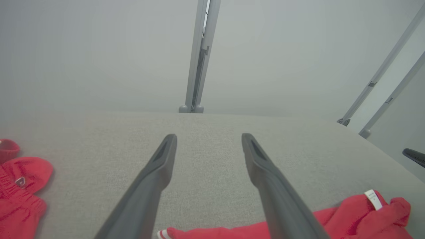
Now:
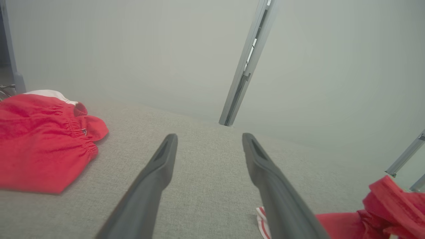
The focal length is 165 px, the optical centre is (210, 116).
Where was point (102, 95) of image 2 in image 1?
[40, 99]
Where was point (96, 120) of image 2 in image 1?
[33, 161]
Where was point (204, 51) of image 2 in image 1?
[151, 27]
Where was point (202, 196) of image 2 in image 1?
[180, 219]
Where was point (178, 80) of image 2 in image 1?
[128, 66]
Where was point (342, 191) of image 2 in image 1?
[310, 162]
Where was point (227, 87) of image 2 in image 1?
[187, 66]
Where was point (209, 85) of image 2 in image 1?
[167, 67]
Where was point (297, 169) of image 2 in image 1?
[269, 150]
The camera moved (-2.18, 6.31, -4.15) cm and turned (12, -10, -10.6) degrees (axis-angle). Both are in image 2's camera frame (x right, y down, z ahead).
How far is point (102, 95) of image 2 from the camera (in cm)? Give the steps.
Match in image 1: (40, 99)
Lens distortion: too large to triangulate
Estimated depth ≈ 73.4 cm
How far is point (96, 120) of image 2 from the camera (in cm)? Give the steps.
Match in image 1: (33, 161)
Lens distortion: too large to triangulate
Estimated depth ≈ 30.0 cm
